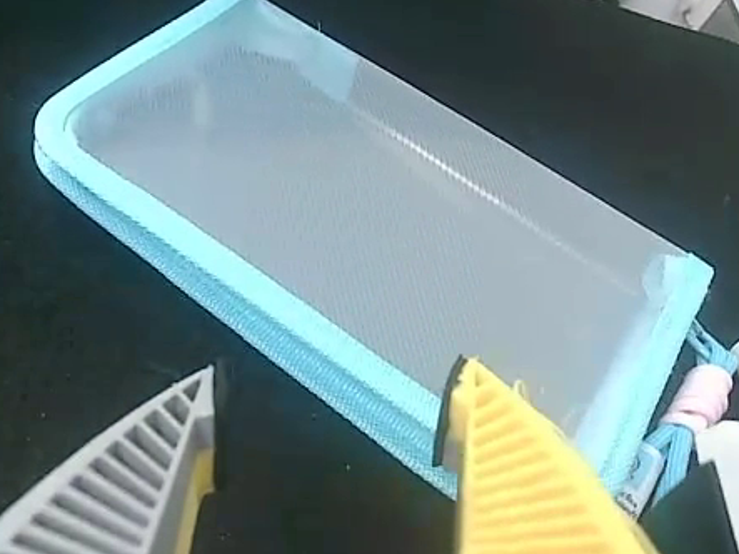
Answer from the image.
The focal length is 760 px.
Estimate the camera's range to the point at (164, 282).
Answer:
9.7 in
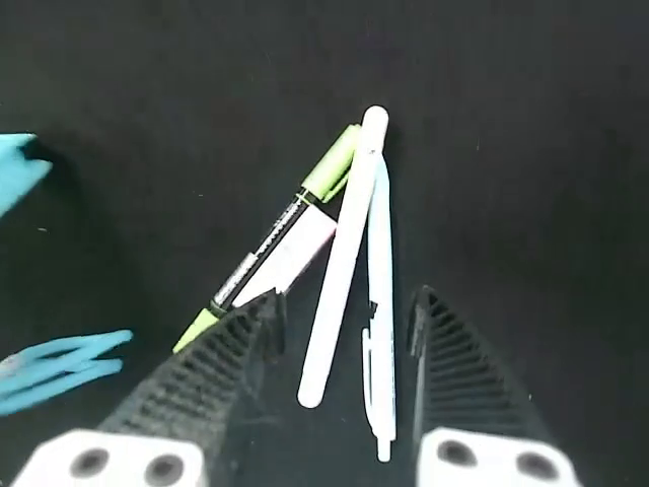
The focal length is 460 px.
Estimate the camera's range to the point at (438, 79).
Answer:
9.0 in
